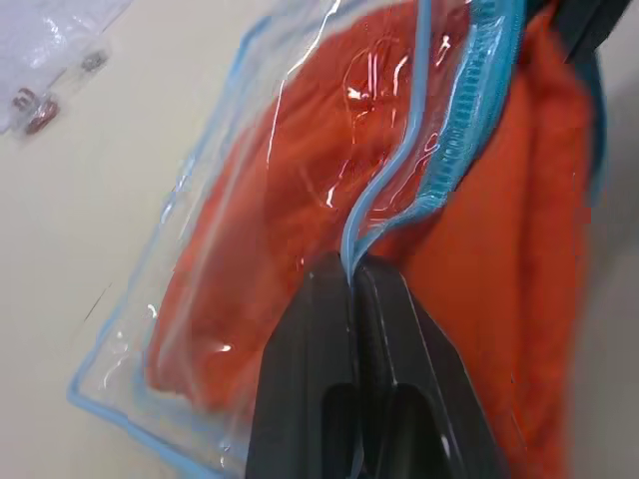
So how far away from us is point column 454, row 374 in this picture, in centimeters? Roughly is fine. Approximately 6 cm.
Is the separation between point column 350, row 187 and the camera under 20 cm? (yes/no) Yes.
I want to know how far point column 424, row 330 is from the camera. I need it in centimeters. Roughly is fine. Approximately 7 cm.
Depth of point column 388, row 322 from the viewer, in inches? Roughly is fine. Approximately 3 in.
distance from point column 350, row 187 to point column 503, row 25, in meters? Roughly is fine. Approximately 0.06 m.
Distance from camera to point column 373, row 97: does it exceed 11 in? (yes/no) No.
